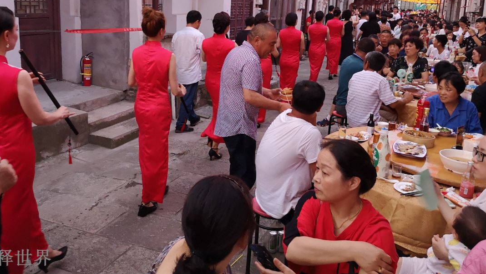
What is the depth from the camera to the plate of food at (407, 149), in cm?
341.0
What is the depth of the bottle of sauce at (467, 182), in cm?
275.8
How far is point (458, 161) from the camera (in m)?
3.066
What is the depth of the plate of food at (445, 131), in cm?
392.2
